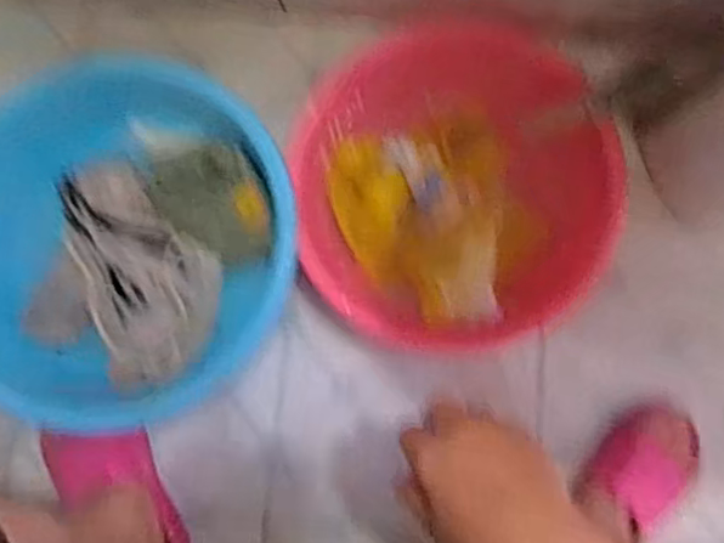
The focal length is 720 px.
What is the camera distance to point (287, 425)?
2.822ft

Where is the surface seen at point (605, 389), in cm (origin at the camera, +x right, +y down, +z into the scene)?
(28.0, 13.4, 81.7)

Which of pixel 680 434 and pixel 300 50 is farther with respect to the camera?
pixel 300 50

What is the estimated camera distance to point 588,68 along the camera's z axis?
73.7 centimetres

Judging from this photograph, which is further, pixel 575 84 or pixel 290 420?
pixel 290 420

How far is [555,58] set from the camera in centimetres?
75.8

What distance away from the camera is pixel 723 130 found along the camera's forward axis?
0.782m

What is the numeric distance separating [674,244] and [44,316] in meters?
0.715

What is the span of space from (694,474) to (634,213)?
0.979ft

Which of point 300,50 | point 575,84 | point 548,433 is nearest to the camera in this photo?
point 575,84

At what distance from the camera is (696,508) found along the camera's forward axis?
0.792 meters

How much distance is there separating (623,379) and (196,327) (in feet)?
1.590

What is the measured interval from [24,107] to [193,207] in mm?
200

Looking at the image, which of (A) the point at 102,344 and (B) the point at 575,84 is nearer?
(B) the point at 575,84

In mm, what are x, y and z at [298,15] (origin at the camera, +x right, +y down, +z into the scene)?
(-80, -326, 904)

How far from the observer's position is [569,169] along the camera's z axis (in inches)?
30.89

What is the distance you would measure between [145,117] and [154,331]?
23.7cm

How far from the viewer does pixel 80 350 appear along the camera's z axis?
859 mm

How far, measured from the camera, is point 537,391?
838 millimetres

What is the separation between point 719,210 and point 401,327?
0.396 meters

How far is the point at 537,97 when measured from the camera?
0.783 m

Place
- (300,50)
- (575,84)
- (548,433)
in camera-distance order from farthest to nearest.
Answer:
(300,50) → (548,433) → (575,84)

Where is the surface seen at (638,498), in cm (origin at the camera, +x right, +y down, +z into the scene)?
(28.9, 23.5, 75.1)
